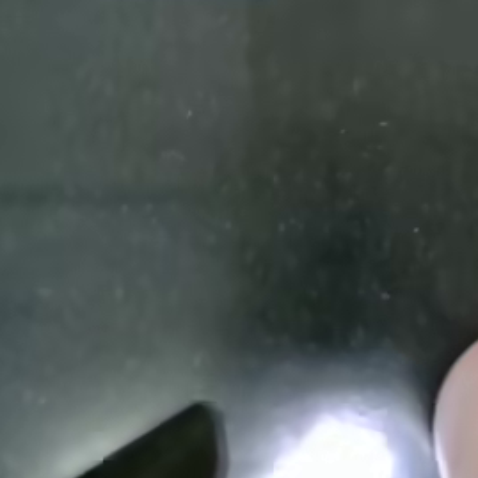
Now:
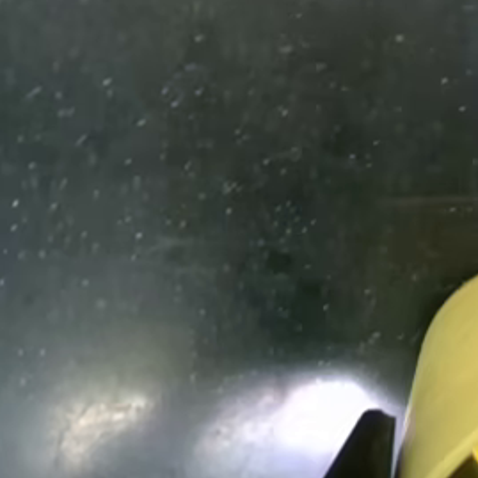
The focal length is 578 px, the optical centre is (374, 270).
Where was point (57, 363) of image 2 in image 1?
out of view
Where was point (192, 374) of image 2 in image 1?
out of view
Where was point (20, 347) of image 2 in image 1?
out of view
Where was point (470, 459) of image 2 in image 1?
on the gripper
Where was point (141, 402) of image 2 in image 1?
out of view
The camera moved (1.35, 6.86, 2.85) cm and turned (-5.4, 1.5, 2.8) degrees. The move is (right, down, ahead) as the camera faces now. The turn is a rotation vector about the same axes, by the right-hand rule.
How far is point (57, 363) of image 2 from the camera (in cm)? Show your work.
Same point in image 1: out of view, so can't triangulate
Depth by eye ≈ 13.3 cm
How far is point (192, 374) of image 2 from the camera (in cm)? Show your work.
Same point in image 1: out of view, so can't triangulate
Depth by eye ≈ 14.0 cm
